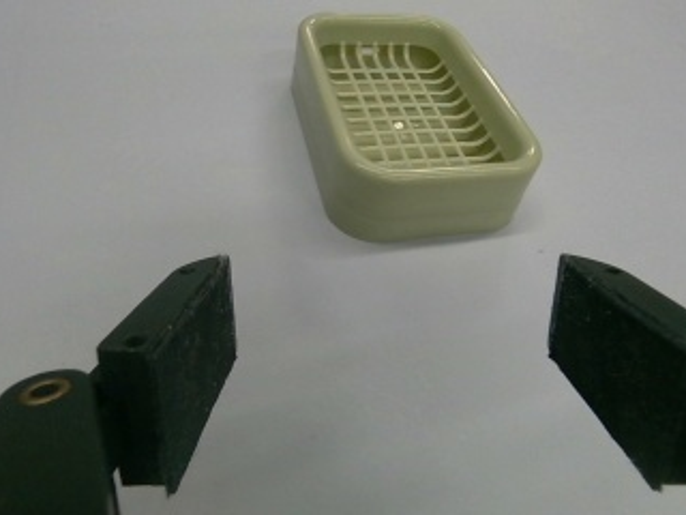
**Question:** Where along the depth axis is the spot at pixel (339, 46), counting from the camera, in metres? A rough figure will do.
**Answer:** It's about 0.24 m away.

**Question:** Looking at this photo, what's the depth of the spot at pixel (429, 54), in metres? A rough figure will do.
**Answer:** The spot at pixel (429, 54) sits about 0.25 m away.

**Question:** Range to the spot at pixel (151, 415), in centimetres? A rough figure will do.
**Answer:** 7 cm.

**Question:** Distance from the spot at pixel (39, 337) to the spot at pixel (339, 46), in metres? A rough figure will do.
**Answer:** Estimated: 0.19 m.

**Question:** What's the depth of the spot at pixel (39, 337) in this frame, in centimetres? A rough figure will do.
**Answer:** Estimated at 15 cm.

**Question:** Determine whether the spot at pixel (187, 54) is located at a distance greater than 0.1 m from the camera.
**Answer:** Yes

